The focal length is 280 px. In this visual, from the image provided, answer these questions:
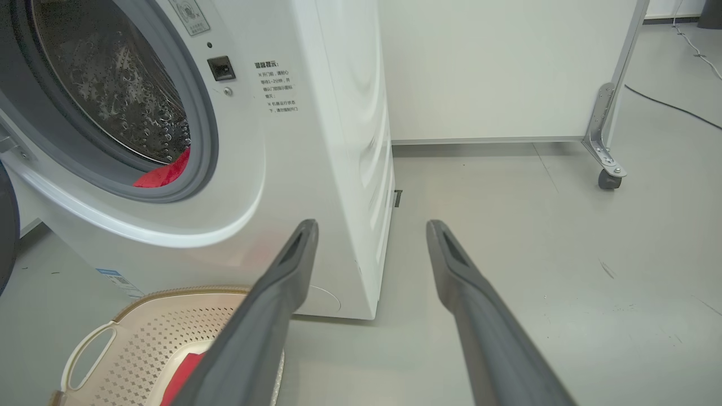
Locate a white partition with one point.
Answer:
(496,67)

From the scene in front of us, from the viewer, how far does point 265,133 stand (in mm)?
261

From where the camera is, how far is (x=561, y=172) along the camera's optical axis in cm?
72.2

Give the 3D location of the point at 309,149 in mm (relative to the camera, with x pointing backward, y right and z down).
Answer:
(-265, -46, -69)

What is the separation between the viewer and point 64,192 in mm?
400

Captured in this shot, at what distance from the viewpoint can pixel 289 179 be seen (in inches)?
11.52

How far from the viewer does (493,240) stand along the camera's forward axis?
1.939 feet

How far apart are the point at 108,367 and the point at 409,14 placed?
0.876 metres

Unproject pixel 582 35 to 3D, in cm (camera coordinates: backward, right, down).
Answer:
(-58.5, 50.5, -41.3)

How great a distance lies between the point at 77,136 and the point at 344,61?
40.2cm

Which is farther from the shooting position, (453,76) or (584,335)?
(453,76)

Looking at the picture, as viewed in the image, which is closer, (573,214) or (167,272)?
(167,272)

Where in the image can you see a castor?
(607, 180)

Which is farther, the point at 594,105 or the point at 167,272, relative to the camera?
the point at 594,105

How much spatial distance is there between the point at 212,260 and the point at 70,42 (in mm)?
392

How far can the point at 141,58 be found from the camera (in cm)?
57.1

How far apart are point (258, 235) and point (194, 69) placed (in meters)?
0.193

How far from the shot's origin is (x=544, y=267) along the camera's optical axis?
51.9cm

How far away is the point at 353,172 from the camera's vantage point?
0.341 metres
